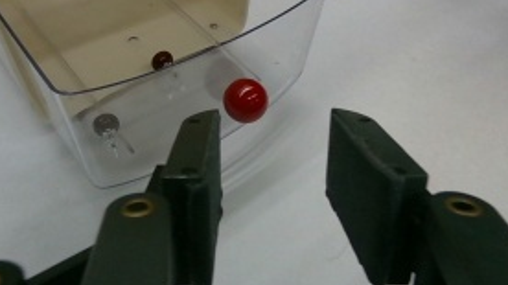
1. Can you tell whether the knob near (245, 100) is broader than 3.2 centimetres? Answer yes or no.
No
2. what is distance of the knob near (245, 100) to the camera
15.1 centimetres
